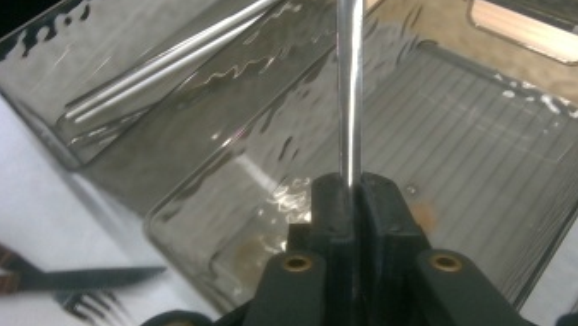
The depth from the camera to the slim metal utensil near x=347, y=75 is 0.094 m.
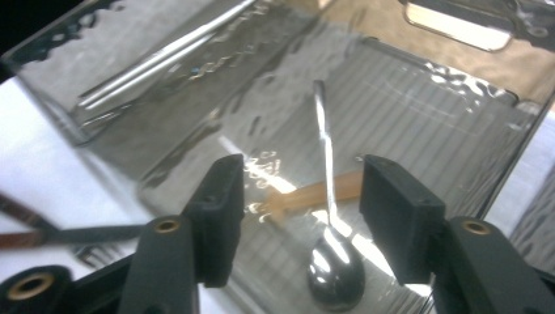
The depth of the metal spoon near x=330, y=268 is 0.193 m.
